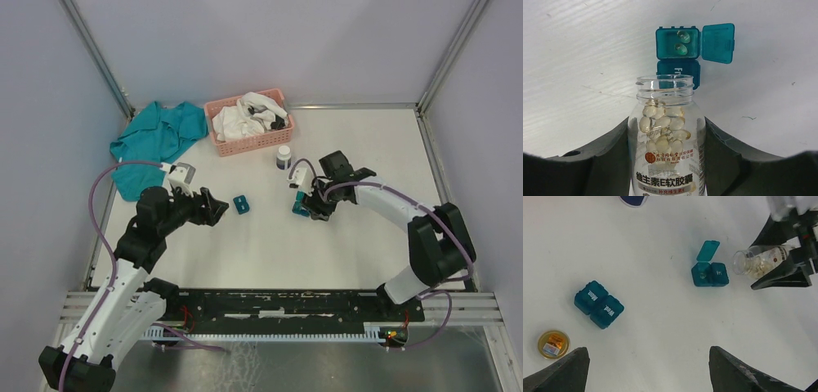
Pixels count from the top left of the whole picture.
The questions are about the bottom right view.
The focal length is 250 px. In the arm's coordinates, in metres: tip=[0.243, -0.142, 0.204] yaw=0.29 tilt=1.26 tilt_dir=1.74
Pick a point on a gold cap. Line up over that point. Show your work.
Gold cap: pixel (554, 344)
Where the gripper would land: (598, 383)
Offset right in the picture ≈ -0.057 m
Offset up in the picture ≈ 0.043 m
Picture right, in the arm's axes = (cos(yaw), sin(yaw)) = (cos(0.29), sin(0.29)) = (0.958, 0.286)
Picture up, in the arm's axes = (-sin(yaw), cos(yaw)) = (-0.286, 0.958)
Move = offset right * picture right + offset up * picture up = -0.057 * (0.958, 0.286) + 0.043 * (-0.286, 0.958) = (-0.067, 0.025) m
New position = tip + move = (0.243, -0.142) + (-0.067, 0.025) = (0.176, -0.117) m
Length of the move = sqrt((-0.067)^2 + 0.025^2) = 0.072 m
Already lined up (within 0.02 m)? 0.072 >= 0.02, so no
